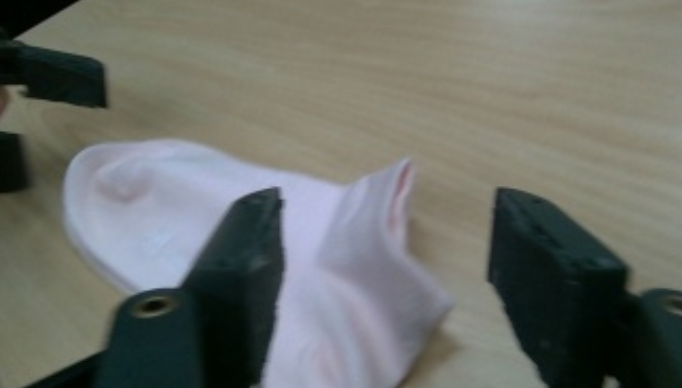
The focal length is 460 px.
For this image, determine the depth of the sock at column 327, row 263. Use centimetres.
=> Roughly 17.0 cm.
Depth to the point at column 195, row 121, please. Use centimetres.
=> Roughly 27.1 cm.
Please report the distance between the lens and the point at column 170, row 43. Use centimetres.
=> Roughly 35.3 cm.
